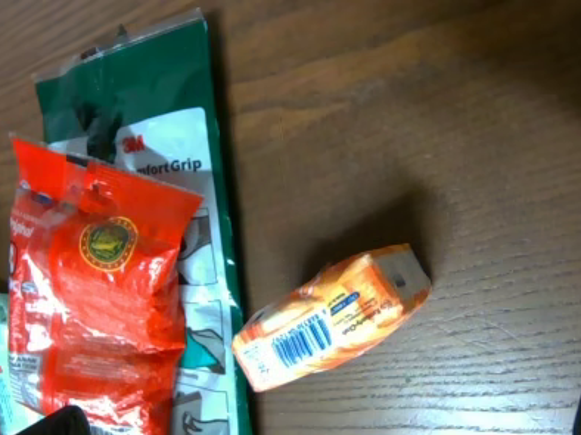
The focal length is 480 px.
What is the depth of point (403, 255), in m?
0.19
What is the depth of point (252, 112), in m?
0.23
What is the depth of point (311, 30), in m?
0.21
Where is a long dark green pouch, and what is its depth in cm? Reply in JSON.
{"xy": [127, 98], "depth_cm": 25.1}
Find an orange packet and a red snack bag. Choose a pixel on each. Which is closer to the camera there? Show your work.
Orange packet: at (311, 332), depth ~ 17.8 cm
Red snack bag: at (101, 218), depth ~ 22.3 cm
Comparison: 17.8 < 22.3
Closer to the camera: orange packet
